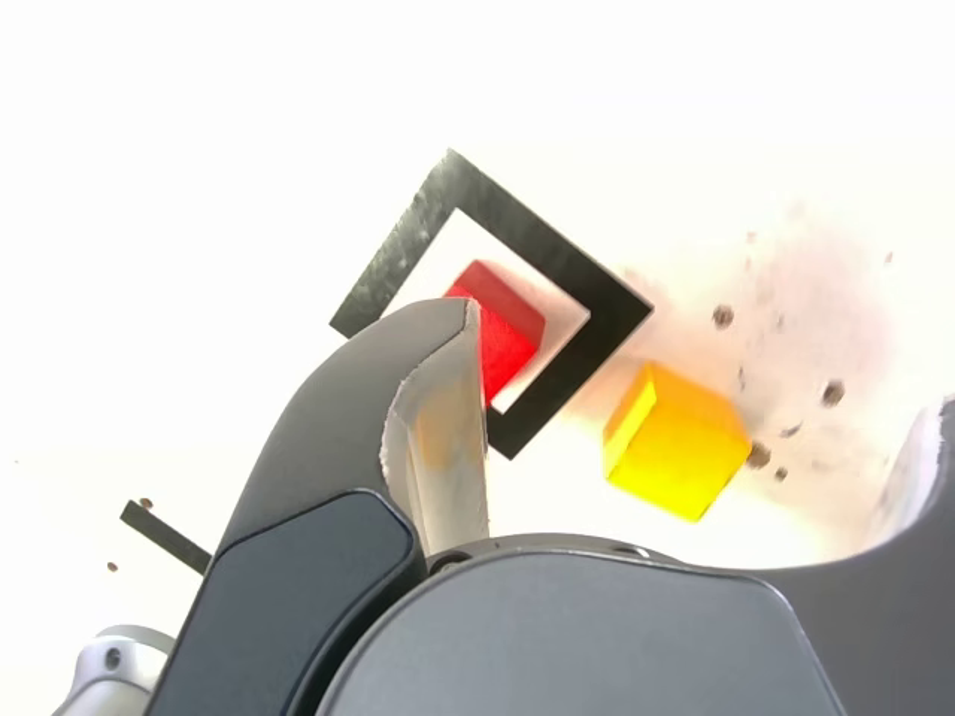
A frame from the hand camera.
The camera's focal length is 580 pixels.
Should the operator aim the camera further right or left to push the yellow cube near (675,436) out of the frame sooner?
Options: left | right
left
In this photo, which way should my eyes move to go from the red cube near (512,324) to the yellow cube near (675,436), left or right?
Options: right | left
right
